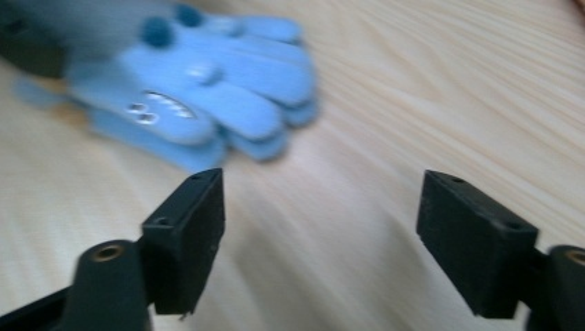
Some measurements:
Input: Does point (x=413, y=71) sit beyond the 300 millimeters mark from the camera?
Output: no
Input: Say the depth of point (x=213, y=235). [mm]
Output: 80
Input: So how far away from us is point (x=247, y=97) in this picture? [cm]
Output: 13.1
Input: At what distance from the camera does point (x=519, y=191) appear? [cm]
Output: 12.1
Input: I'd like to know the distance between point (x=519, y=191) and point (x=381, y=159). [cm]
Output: 5.6
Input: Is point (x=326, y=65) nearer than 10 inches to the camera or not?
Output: yes
